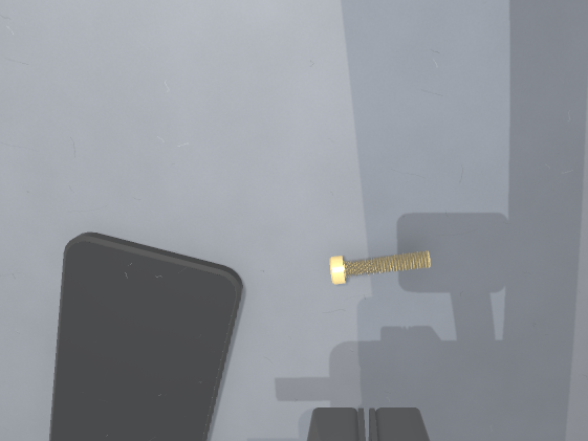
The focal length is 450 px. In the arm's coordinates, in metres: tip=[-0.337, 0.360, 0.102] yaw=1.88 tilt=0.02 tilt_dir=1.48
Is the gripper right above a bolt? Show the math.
Bolt: at (376, 264)
Spot straight below the gripper: (347, 236)
Gap right in the picture ~ 0.012 m
Gap up in the picture ~ -0.010 m
Picture right, in the arm's axes = (cos(yaw), sin(yaw)) = (cos(1.88), sin(1.88)) = (-0.304, 0.953)
Picture up, in the arm's axes = (-sin(yaw), cos(yaw)) = (-0.953, -0.304)
Move = gap right * picture right + gap up * picture up = 0.012 * (-0.304, 0.953) + (-0.010) * (-0.953, -0.304) = (0.006, 0.014) m
Goal = tip + move = (-0.337, 0.360) + (0.006, 0.014) = (-0.331, 0.374) m
Length of the move = sqrt(0.006**2 + 0.014**2) = 0.015 m
Lined up (within 0.02 m)? 0.015 < 0.02, so yes
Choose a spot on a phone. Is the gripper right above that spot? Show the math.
Phone: at (136, 370)
Spot straight below the gripper: (347, 236)
Gap right in the picture ~ -0.101 m
Gap up in the picture ~ -0.063 m
Picture right, in the arm's axes = (cos(yaw), sin(yaw)) = (cos(1.88), sin(1.88)) = (-0.304, 0.953)
Picture up, in the arm's axes = (-sin(yaw), cos(yaw)) = (-0.953, -0.304)
Move = gap right * picture right + gap up * picture up = -0.101 * (-0.304, 0.953) + (-0.063) * (-0.953, -0.304) = (0.091, -0.077) m
Goal = tip + move = (-0.337, 0.360) + (0.091, -0.077) = (-0.246, 0.283) m
Length of the move = sqrt(0.091**2 + (-0.077)**2) = 0.119 m
Lined up (within 0.02 m)? 0.119 >= 0.02, so no
